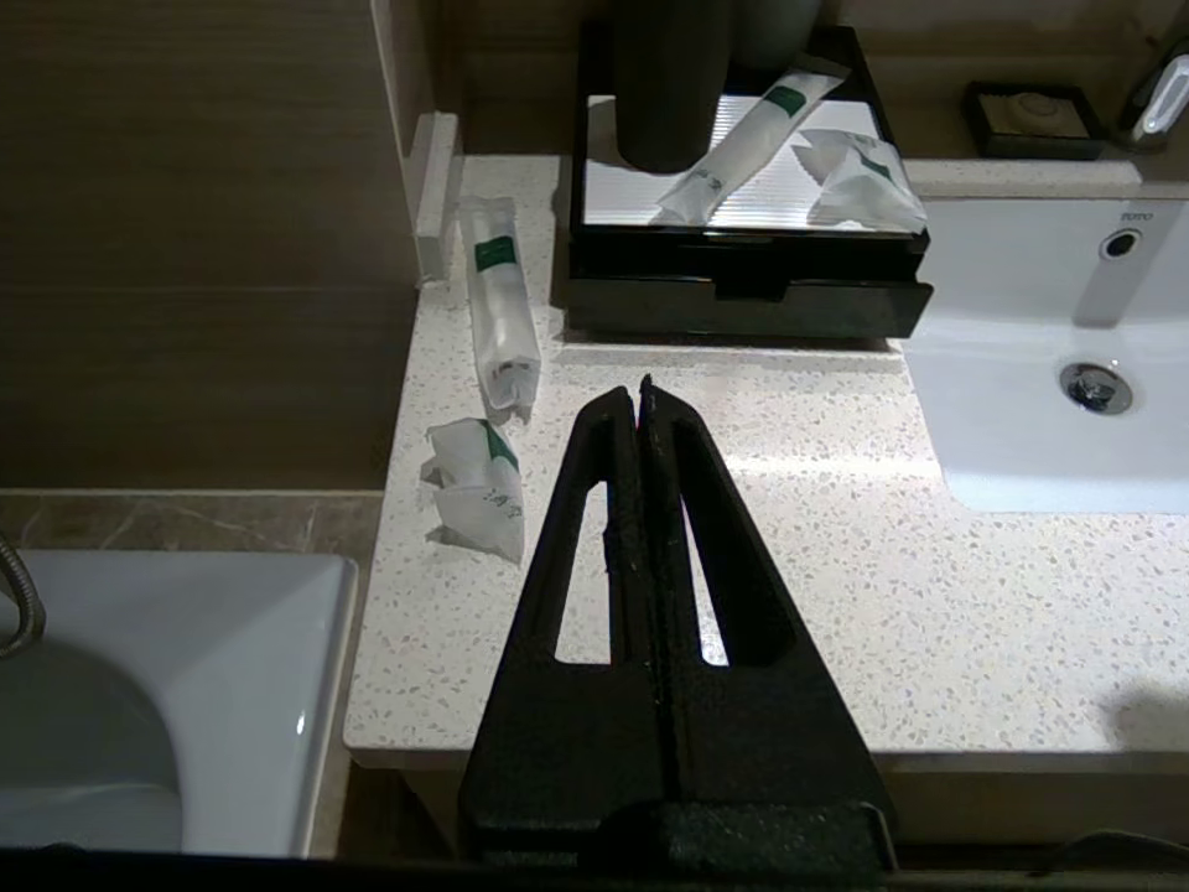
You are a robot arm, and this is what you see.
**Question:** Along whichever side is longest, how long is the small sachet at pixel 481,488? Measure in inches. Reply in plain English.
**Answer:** around 2.7in

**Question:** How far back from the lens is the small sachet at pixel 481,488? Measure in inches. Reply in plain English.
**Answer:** About 15.8in.

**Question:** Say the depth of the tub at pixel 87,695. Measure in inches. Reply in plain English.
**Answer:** It's about 27.9in away.

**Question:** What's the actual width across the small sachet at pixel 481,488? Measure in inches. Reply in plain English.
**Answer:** That'd be about 1.8in.

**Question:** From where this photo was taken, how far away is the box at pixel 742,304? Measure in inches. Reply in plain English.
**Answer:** The depth is 18.8in.

